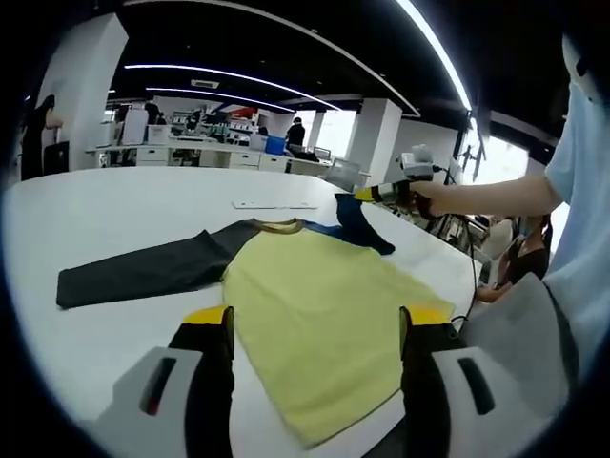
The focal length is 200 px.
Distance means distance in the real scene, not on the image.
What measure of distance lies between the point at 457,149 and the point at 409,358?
1.182m

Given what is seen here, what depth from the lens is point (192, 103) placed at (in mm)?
4693

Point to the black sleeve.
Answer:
(143, 270)

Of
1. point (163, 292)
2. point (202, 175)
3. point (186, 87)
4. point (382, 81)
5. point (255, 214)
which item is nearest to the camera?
point (163, 292)

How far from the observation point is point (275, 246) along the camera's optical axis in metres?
0.388

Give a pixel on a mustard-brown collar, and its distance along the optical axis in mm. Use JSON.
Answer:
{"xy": [278, 226], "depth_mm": 470}

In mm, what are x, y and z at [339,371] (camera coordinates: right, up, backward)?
(27, -159, -172)

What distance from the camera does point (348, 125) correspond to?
5182 millimetres

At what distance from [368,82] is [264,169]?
9.867 ft

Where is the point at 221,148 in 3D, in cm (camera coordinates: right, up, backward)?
(-116.6, 94.4, -220.0)

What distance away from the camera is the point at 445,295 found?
0.353 metres

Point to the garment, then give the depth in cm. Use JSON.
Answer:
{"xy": [319, 306], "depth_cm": 26.6}

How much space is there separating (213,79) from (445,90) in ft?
18.802

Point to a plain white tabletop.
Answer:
(115, 205)

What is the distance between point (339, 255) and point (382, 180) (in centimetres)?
465.2

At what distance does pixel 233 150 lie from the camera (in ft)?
7.135

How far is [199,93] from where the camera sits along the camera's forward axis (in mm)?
4581

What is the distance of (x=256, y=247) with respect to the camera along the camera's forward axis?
0.368 m

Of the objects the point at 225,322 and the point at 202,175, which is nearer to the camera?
the point at 225,322

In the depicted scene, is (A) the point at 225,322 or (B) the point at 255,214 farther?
(B) the point at 255,214

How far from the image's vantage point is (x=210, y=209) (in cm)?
47.8
